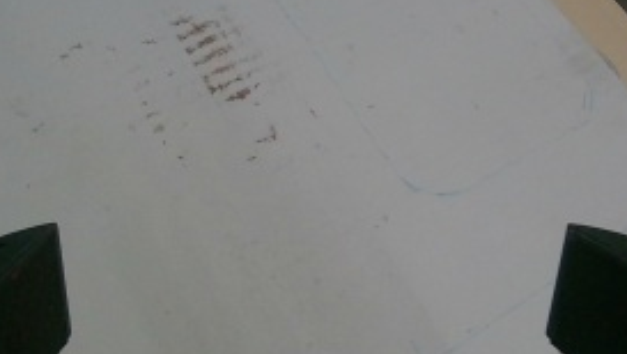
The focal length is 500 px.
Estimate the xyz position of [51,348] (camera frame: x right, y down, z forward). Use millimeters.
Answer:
(-46, 30, 81)

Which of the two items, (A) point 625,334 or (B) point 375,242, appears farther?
(B) point 375,242

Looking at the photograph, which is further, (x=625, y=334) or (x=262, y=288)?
(x=262, y=288)

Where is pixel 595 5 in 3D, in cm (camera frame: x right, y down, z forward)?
(22.8, -13.8, 44.2)

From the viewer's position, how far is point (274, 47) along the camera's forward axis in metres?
0.334

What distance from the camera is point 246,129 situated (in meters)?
0.302

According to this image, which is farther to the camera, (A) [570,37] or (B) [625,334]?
(A) [570,37]

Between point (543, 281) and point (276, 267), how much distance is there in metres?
0.160

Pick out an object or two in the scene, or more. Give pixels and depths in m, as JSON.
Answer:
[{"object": "white sheet", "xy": [115, 224], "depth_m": 0.258}]

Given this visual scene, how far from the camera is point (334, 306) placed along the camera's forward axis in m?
0.269

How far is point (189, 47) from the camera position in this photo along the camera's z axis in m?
0.318

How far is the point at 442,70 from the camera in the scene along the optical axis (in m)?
0.360

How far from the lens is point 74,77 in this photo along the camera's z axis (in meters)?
0.289

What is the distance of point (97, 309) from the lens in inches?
9.35

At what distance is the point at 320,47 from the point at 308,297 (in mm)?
169

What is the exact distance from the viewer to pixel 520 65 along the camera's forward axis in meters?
0.380

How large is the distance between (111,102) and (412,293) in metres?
0.206

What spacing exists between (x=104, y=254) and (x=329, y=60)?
18.9 cm
